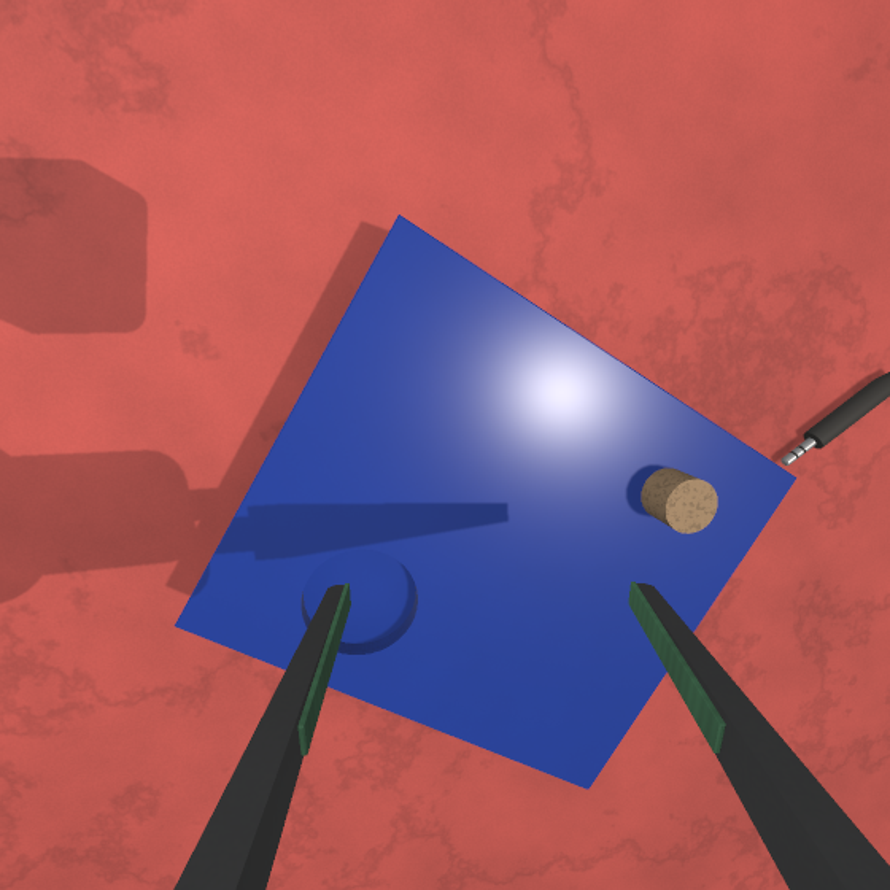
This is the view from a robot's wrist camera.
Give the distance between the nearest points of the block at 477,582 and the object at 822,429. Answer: 1.2 centimeters
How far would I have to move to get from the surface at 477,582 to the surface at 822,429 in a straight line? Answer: 14.4 centimeters
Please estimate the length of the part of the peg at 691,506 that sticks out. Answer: 1.4 centimeters
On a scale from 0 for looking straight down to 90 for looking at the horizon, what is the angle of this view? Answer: 15°
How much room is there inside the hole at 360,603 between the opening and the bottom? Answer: 0.6 centimeters
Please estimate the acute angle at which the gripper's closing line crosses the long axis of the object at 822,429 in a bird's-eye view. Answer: 36°
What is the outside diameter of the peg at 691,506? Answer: 1.7 centimeters
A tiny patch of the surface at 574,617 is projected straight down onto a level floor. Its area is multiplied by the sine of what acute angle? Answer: 90°
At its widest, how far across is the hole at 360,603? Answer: 3.6 centimeters
